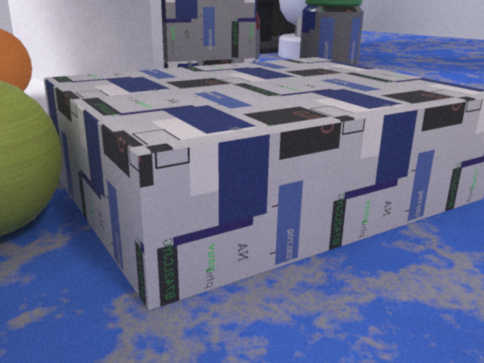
Q: how far away is the box at [258, 163] from the camera in this shot
A: ~176 millimeters
Q: From this vantage point, how far off is pixel [427, 185]?
A: ~237 millimeters
Q: What depth does the camera see pixel [350, 32] at?
A: ~464 millimeters
Q: Give me the range from the camera to pixel [121, 313].
A: ~171 millimeters
Q: In this photo, does pixel [144, 219] lie less than 73 millimeters from the point the shot was taken from? Yes or no?
A: no
